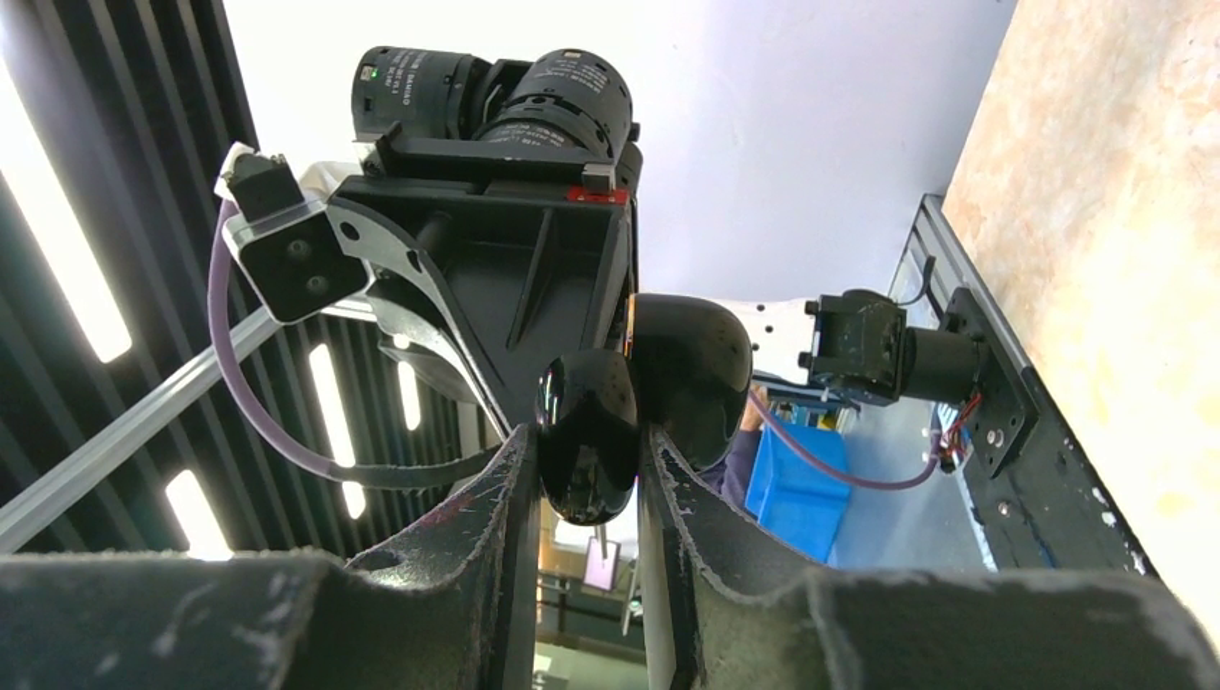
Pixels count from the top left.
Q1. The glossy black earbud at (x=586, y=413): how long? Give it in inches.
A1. 1.4 inches

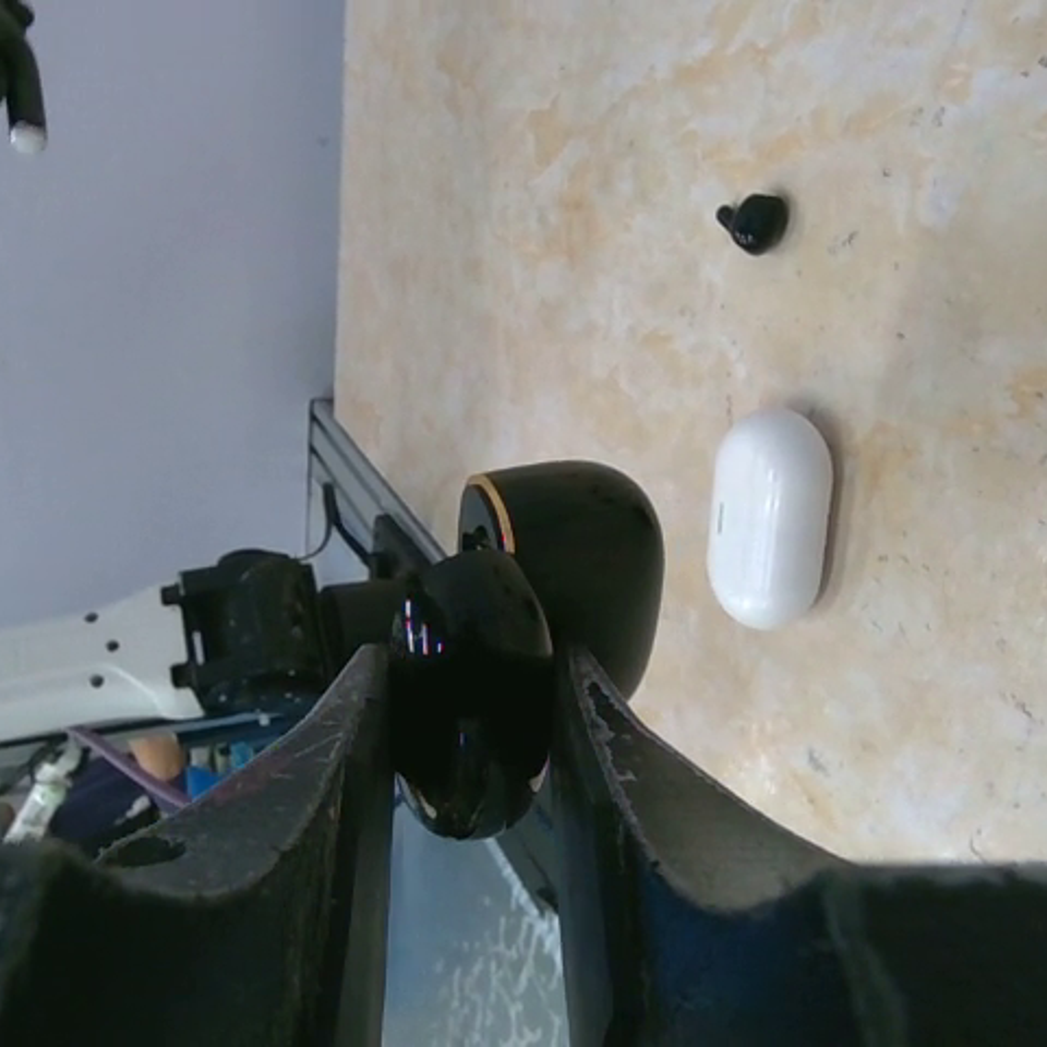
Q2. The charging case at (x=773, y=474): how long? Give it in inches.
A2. 2.5 inches

